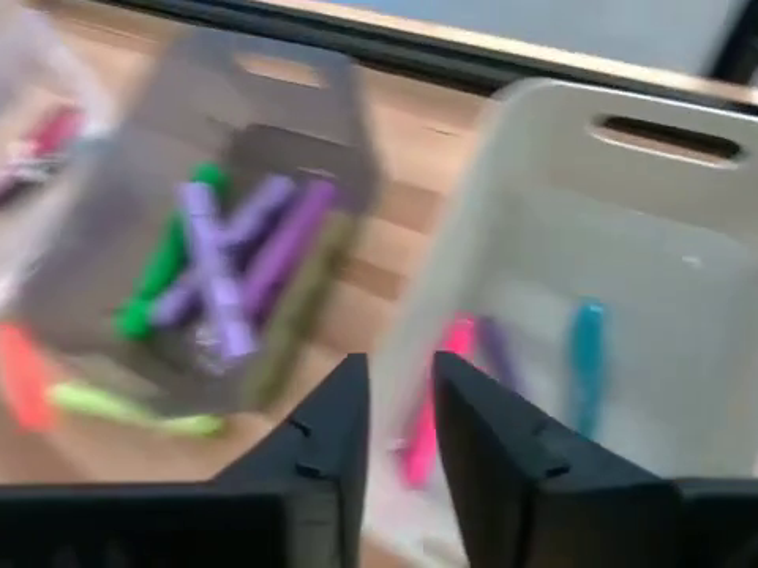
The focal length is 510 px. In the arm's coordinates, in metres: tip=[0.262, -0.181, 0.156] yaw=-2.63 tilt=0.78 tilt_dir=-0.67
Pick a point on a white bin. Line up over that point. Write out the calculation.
White bin: pixel (727, 251)
Going straight down, the gripper lands at: (494, 429)
Gap right in the picture ~ 0.115 m
Gap up in the picture ~ 0.079 m
Picture right, in the arm's axes = (cos(yaw), sin(yaw)) = (cos(-2.63), sin(-2.63)) = (-0.872, -0.490)
Picture up, in the arm's axes = (-sin(yaw), cos(yaw)) = (0.490, -0.872)
Move = gap right * picture right + gap up * picture up = 0.115 * (-0.872, -0.490) + 0.079 * (0.490, -0.872) = (-0.062, -0.125) m
New position = tip + move = (0.262, -0.181) + (-0.062, -0.125) = (0.200, -0.306) m
Length of the move = sqrt((-0.062)**2 + (-0.125)**2) = 0.140 m
Lined up before the move (within 0.02 m)? 0.140 >= 0.02, so no
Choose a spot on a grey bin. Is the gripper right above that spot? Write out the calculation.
Grey bin: pixel (269, 109)
Going straight down, the gripper lands at: (494, 429)
Gap right in the picture ~ -0.124 m
Gap up in the picture ~ 0.204 m
Picture right, in the arm's axes = (cos(yaw), sin(yaw)) = (cos(-2.63), sin(-2.63)) = (-0.872, -0.490)
Picture up, in the arm's axes = (-sin(yaw), cos(yaw)) = (0.490, -0.872)
Move = gap right * picture right + gap up * picture up = -0.124 * (-0.872, -0.490) + 0.204 * (0.490, -0.872) = (0.208, -0.117) m
New position = tip + move = (0.262, -0.181) + (0.208, -0.117) = (0.470, -0.298) m
Length of the move = sqrt(0.208**2 + (-0.117)**2) = 0.239 m
Lined up (within 0.02 m)? 0.239 >= 0.02, so no
